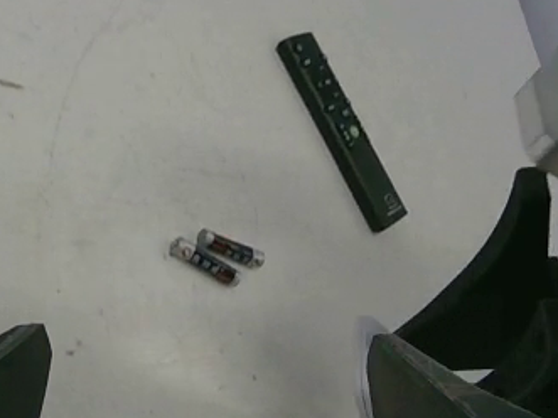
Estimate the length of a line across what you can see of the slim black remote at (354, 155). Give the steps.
Real size: about 14.9 cm
Endpoints: (291, 35), (391, 225)
Apparent size = sqrt((391 - 291)^2 + (225 - 35)^2) = 215 px
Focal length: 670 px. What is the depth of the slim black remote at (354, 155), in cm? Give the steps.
Depth = focal length * real size / apparent size = 670 * 14.9 / 215 = 46.4 cm
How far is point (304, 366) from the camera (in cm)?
38.6
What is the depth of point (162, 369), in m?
0.322
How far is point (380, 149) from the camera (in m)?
0.512
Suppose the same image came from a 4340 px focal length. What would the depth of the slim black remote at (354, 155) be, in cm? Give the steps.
Depth = focal length * real size / apparent size = 4340 * 14.9 / 215 = 300.8 cm
